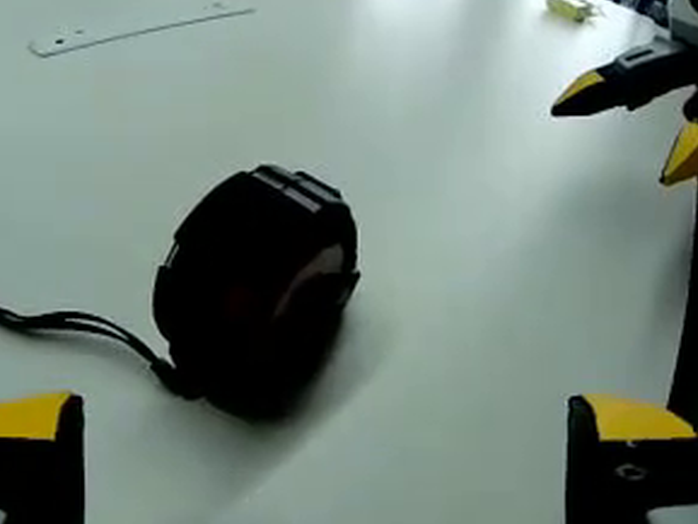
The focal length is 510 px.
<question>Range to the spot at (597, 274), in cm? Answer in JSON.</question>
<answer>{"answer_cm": 30.7}</answer>
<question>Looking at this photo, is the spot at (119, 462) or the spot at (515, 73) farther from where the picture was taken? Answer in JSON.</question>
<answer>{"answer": "spot at (515, 73)"}</answer>
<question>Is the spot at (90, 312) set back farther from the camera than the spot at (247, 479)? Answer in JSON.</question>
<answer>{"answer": true}</answer>
